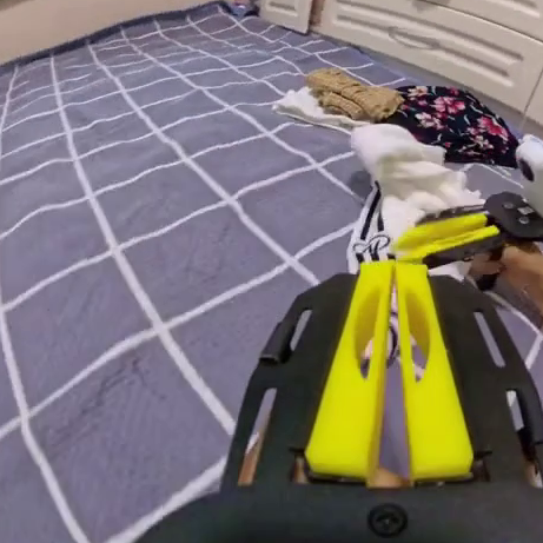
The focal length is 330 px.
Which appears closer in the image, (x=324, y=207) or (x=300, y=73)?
(x=324, y=207)

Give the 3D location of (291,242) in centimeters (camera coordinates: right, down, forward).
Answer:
(2.4, -3.6, 41.1)

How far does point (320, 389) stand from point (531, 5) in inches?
41.01

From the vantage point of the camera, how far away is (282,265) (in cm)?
38.5

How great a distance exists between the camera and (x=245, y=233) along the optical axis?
16.53 inches

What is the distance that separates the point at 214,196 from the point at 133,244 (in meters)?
0.131

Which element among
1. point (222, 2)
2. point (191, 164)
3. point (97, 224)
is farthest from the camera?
point (222, 2)

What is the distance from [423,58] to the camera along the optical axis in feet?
2.746

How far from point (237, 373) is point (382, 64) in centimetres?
109.7

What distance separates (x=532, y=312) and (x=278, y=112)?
23.88 inches

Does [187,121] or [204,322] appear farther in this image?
[187,121]

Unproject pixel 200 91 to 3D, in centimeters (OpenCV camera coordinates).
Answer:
(-19.5, -41.9, 74.9)

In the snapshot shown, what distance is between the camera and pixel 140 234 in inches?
16.39

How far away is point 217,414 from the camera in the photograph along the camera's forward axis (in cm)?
27.0

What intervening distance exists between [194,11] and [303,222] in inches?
57.01

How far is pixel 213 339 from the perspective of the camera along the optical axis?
12.58 inches

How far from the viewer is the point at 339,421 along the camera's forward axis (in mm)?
69

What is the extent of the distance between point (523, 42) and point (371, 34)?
0.529 meters

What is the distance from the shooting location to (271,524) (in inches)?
1.92

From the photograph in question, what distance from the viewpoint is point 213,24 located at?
126.7 centimetres

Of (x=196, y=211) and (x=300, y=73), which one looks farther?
(x=300, y=73)

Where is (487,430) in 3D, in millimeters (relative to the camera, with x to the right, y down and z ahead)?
(43, 35, 55)

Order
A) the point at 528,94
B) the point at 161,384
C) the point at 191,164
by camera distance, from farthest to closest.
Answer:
1. the point at 528,94
2. the point at 191,164
3. the point at 161,384
